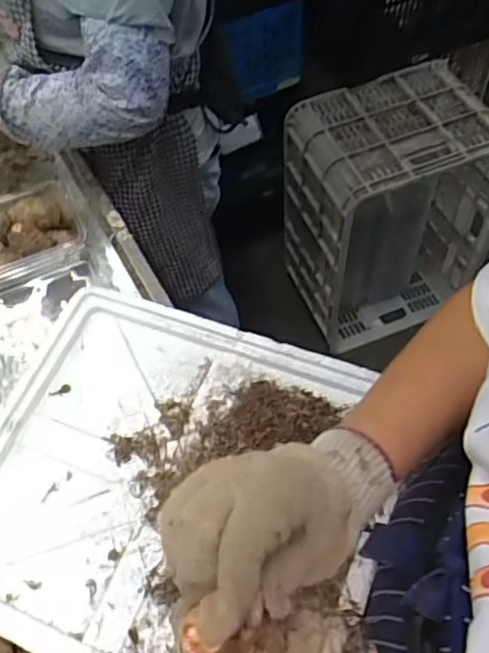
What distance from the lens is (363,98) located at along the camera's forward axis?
1421 millimetres

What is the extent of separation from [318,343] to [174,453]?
3.446 feet

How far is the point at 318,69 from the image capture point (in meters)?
1.428

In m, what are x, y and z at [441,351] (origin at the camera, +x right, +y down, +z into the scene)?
(0.139, 0.018, 0.433)

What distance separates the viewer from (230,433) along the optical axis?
655 mm

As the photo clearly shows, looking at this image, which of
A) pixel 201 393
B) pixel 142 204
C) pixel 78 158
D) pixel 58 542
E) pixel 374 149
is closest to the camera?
pixel 58 542

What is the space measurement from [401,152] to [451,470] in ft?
3.231

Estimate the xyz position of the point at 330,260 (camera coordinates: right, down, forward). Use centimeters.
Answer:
(21.0, -16.1, 151.3)

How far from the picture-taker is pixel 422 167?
1282 millimetres

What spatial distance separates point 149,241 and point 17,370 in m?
0.388

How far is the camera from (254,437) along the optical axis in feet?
2.079

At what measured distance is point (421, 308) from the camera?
1.780 metres

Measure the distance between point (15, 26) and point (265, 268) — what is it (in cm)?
108.6

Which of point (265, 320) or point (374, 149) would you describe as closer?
point (374, 149)

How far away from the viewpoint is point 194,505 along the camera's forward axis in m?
0.317

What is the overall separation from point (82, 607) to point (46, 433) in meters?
0.195

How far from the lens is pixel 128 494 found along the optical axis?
0.656 metres

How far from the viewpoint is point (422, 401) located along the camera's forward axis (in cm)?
40.8

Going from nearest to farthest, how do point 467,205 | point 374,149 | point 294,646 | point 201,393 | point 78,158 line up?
point 294,646, point 201,393, point 78,158, point 374,149, point 467,205

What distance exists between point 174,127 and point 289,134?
1.726ft

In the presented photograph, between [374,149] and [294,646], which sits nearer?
[294,646]

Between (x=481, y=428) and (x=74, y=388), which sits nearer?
(x=481, y=428)

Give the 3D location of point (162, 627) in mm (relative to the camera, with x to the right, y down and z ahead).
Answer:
(-79, 290, 591)
